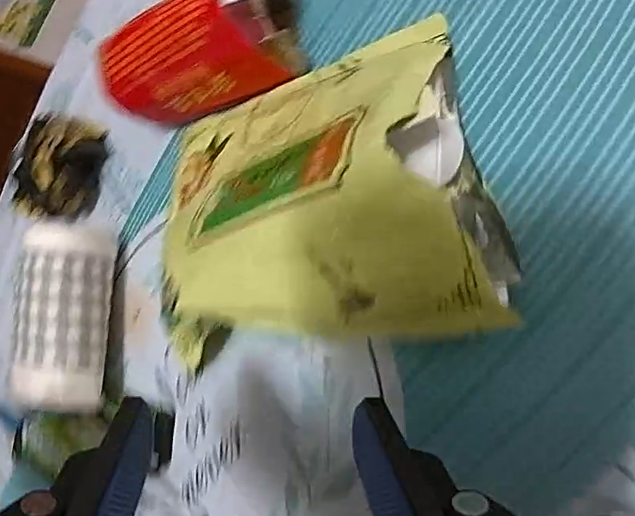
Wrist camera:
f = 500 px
the point at (477, 461) camera depth = 128mm
depth to the point at (87, 105) = 317mm
depth at the point at (390, 95) = 131mm
camera depth of the point at (190, 337) = 179mm
farther from camera (the point at (486, 469) vs the point at (46, 337)) = the point at (46, 337)
the point at (175, 70) depth (from camera) = 188mm
